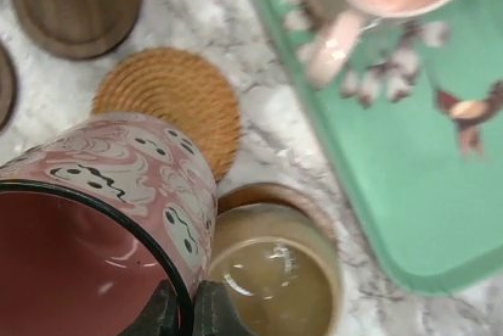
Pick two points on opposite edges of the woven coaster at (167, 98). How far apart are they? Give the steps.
Real size: about 9.9 cm
Opposite edges: (115, 68), (240, 135)
Size in the image = sqrt((240 - 115)^2 + (135 - 68)^2) = 142 px
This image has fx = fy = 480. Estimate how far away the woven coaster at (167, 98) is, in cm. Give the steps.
Depth = focal length * real size / size in the image = 480 * 9.9 / 142 = 33.5 cm
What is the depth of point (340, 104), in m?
0.336
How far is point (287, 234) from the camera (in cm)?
26.6
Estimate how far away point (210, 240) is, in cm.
16.6
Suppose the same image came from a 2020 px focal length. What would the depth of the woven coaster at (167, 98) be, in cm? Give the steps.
Depth = focal length * real size / size in the image = 2020 * 9.9 / 142 = 140.8 cm
